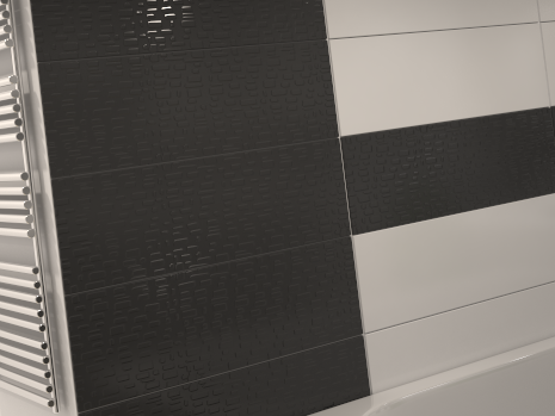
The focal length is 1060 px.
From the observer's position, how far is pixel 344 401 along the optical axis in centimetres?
302

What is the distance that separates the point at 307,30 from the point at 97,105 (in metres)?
0.69

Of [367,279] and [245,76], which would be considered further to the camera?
[367,279]

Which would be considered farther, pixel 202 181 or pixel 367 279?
pixel 367 279

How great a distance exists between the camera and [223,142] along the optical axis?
2.78m

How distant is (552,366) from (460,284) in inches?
15.5

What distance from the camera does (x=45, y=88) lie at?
8.14ft

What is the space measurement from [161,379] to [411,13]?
1.32m

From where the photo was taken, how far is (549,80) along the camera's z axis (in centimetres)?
353

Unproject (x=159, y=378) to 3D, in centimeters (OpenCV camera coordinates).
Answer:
(-30, 42, 268)

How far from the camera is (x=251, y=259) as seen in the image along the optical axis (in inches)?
112

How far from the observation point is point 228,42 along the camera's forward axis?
2.79 m

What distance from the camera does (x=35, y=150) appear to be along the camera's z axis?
2.55 meters

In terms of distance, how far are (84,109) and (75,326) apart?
521mm

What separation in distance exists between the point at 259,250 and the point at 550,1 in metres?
1.42

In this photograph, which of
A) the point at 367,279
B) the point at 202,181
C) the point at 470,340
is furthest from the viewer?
the point at 470,340

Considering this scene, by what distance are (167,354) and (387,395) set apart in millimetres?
702

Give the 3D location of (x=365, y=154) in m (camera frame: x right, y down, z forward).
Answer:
(0.25, -0.16, 3.07)

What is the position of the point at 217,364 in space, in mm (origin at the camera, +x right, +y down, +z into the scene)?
(-156, 399, 2778)

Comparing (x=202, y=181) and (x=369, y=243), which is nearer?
(x=202, y=181)

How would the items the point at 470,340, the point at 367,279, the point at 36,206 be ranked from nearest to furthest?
1. the point at 36,206
2. the point at 367,279
3. the point at 470,340

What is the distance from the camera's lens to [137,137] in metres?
2.63

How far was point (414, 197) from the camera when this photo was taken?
3.18m
